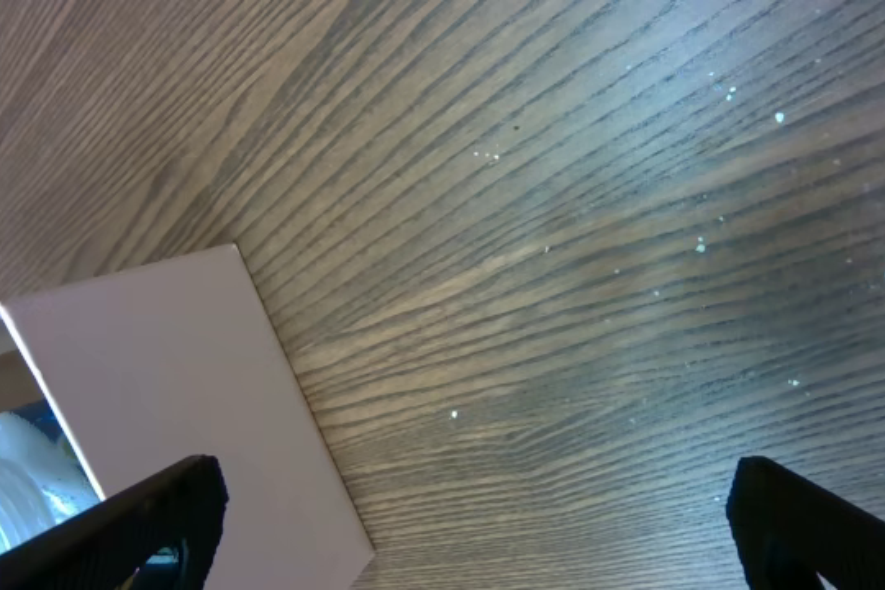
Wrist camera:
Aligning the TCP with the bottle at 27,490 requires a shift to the left.
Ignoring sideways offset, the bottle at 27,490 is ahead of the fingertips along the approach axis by 8cm.
